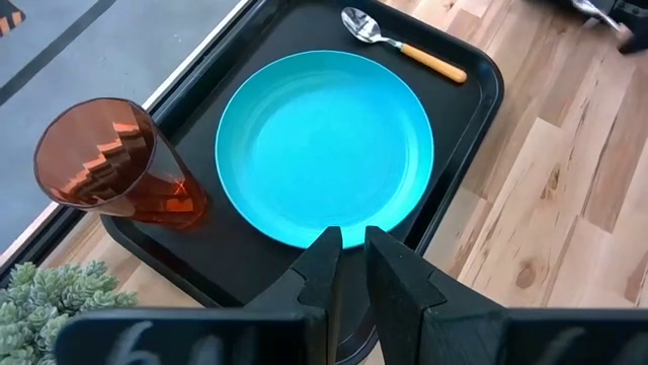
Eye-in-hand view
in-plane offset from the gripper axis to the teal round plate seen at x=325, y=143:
Left by 12 millimetres, then down by 36 millimetres.
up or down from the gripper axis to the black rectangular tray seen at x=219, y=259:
Down.
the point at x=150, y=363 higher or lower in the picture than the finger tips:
Lower.
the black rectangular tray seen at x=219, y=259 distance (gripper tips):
297 millimetres.
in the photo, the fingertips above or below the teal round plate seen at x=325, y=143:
Below.
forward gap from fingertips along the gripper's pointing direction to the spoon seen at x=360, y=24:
415 millimetres.
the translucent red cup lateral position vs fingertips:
Left by 206 millimetres.
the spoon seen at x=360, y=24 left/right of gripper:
Right.
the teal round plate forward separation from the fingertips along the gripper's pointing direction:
311 millimetres.
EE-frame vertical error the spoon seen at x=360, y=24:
Up by 111 millimetres.
